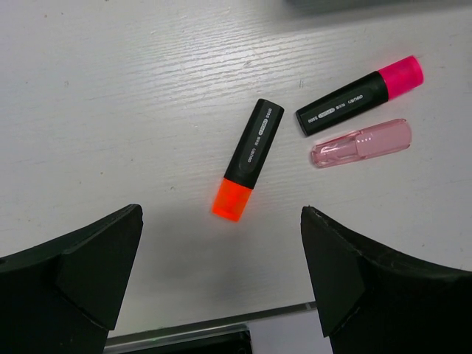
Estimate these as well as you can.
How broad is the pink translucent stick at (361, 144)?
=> 25mm
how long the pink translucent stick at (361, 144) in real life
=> 87mm
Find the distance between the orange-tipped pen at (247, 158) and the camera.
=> 240mm
